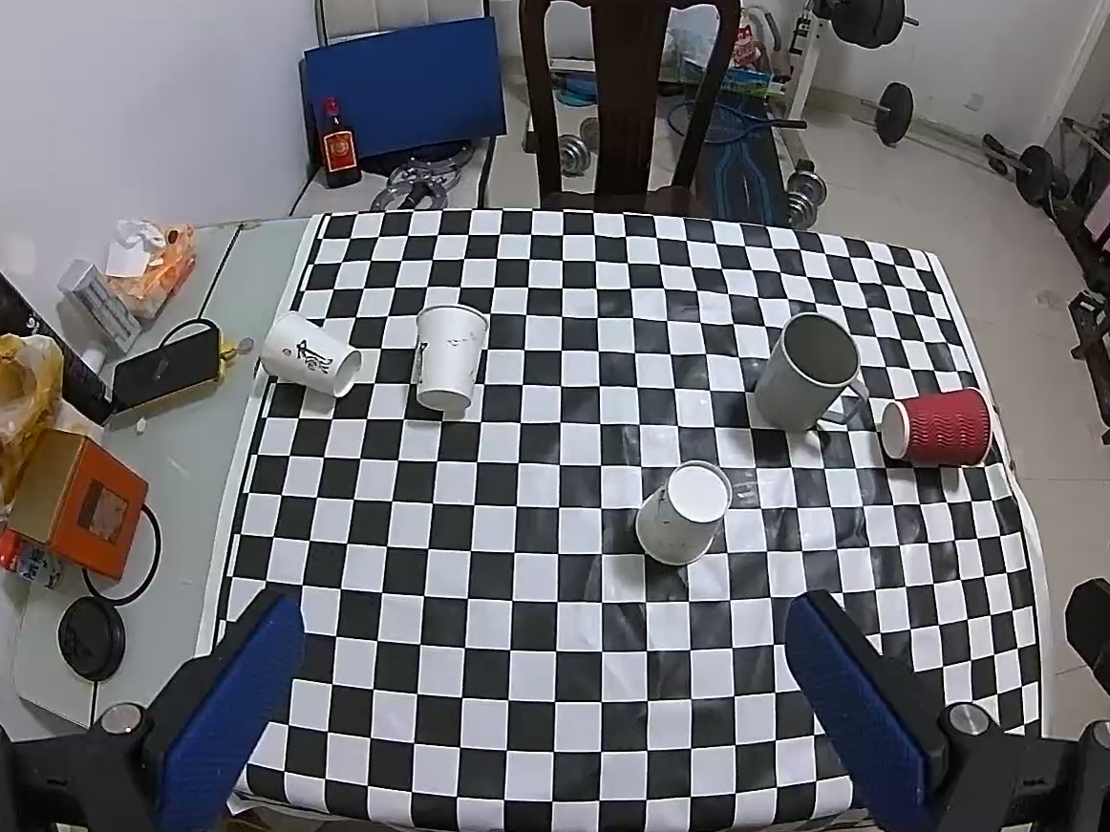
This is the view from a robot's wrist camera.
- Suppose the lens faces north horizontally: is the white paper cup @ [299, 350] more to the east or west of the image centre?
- west
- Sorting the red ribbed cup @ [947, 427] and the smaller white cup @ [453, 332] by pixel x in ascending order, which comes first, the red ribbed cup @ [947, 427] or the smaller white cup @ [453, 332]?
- the smaller white cup
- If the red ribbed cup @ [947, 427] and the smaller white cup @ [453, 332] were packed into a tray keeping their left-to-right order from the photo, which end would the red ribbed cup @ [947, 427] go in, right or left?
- right
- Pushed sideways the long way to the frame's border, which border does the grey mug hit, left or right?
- left
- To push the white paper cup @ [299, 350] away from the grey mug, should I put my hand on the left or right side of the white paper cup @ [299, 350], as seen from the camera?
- right
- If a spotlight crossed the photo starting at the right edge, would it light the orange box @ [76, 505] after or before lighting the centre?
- after
